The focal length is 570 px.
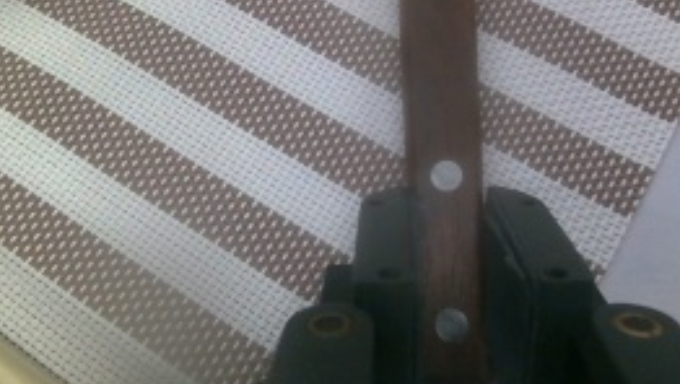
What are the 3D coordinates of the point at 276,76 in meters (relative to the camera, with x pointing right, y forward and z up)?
(-0.013, 0.122, 0.025)

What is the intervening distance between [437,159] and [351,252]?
0.095 ft

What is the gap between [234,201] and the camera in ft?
0.382

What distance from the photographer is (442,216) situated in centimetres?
8.7

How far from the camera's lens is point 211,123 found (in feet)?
0.399

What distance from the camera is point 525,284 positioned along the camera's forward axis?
0.219ft

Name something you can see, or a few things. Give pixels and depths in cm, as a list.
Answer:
- knife handle (439, 136): 9.2 cm
- striped placemat (105, 125): 12.5 cm

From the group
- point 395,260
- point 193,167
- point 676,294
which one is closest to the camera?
point 395,260

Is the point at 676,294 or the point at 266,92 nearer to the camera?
the point at 676,294

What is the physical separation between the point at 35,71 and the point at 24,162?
0.021 meters

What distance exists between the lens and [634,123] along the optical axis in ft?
0.358

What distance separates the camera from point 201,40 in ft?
0.416

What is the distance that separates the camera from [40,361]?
112 millimetres

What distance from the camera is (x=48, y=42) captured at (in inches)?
5.20

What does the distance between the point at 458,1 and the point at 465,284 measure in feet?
0.161

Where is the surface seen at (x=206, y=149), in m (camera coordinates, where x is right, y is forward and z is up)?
(-0.027, 0.120, 0.009)

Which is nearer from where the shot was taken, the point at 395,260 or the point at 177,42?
the point at 395,260

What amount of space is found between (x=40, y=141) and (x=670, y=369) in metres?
0.123
